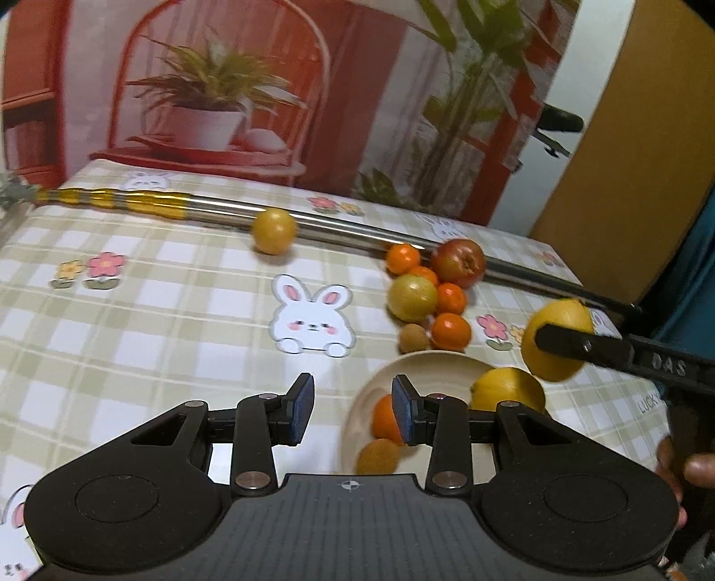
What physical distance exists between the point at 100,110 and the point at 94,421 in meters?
0.62

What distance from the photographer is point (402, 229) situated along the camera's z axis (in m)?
0.47

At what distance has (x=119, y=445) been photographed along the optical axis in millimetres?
61

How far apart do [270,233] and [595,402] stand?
1.358 ft

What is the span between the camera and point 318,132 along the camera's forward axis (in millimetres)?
602

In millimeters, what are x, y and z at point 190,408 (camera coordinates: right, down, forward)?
(-51, 34, 92)

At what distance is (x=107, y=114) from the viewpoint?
444mm

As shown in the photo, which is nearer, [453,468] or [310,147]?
[453,468]

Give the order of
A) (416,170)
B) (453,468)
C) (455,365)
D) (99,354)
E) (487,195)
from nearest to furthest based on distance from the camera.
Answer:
(453,468) < (99,354) < (455,365) < (416,170) < (487,195)

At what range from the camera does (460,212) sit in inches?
31.05

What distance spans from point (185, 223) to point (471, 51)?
634 millimetres

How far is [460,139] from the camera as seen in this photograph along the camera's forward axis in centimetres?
65.6

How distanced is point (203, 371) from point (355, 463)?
0.12 m

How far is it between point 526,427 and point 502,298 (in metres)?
0.36

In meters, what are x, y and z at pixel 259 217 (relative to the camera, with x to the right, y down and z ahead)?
(-0.089, -0.081, 0.308)

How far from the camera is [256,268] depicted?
31.1 centimetres

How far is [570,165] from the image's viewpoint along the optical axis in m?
0.56

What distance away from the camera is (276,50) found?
1.512 feet

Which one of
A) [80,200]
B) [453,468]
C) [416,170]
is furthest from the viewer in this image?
[416,170]

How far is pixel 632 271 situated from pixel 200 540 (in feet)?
2.65

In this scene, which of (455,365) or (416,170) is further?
(416,170)

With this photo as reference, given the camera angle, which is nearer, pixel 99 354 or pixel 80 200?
pixel 99 354

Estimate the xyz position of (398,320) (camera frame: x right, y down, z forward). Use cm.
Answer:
(4.5, 1.9, 31.4)
